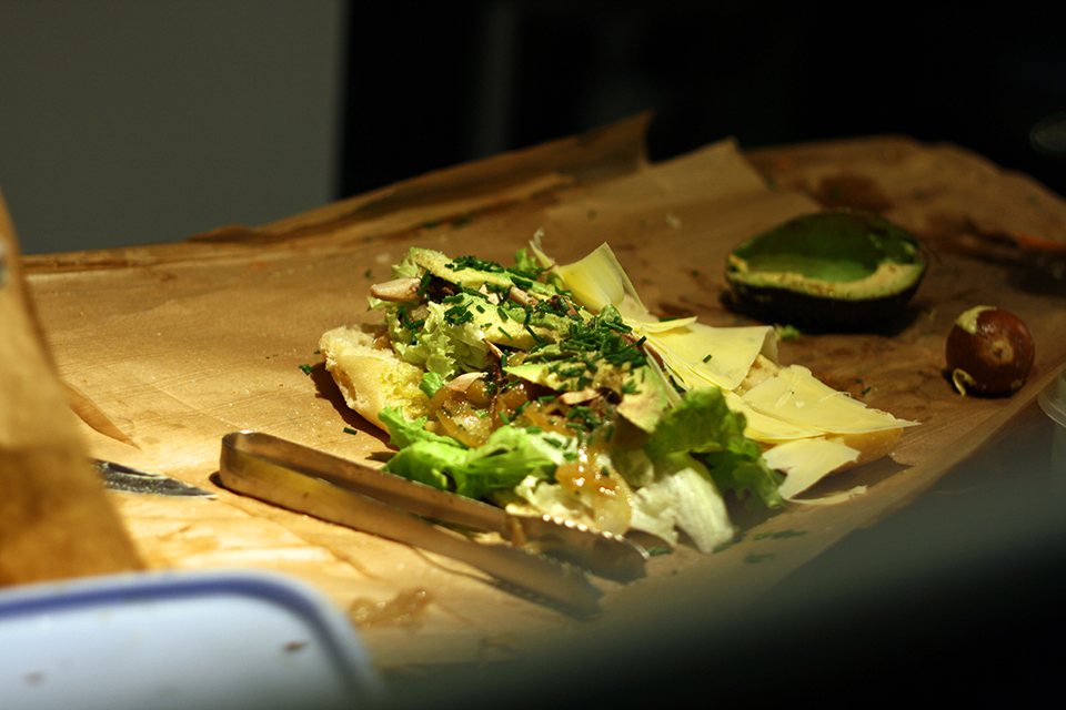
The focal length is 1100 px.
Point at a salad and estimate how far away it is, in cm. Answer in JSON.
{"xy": [601, 401], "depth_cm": 42.8}
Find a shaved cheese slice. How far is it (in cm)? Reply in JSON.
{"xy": [816, 405], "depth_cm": 47.0}
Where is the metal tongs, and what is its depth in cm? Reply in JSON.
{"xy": [422, 511], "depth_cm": 39.6}
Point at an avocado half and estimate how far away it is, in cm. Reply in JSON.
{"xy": [827, 271], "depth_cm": 66.2}
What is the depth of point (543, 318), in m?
0.473
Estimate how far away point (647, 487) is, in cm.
41.5
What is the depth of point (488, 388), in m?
0.457
